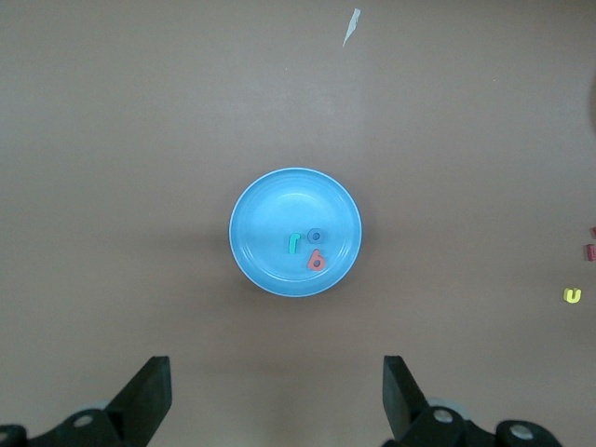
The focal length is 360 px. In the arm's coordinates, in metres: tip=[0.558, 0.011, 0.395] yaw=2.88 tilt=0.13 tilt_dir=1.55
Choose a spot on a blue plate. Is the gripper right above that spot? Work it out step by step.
Blue plate: pixel (294, 223)
Where the gripper would land: (285, 213)
Offset right in the picture: about 0.013 m
Offset up in the picture: about -0.015 m
Picture right, in the arm's axes = (cos(yaw), sin(yaw)) = (cos(2.88), sin(2.88)) = (-0.966, 0.259)
Picture up, in the arm's axes = (-sin(yaw), cos(yaw)) = (-0.259, -0.966)
Move = offset right * picture right + offset up * picture up = 0.013 * (-0.966, 0.259) + (-0.015) * (-0.259, -0.966) = (-0.009, 0.018) m
New position = tip + move = (0.558, 0.011) + (-0.009, 0.018) = (0.549, 0.029) m
Length of the move = sqrt((-0.009)^2 + 0.018^2) = 0.02012 m
Lined up (within 0.02 m)? 0.02012 >= 0.02, so no
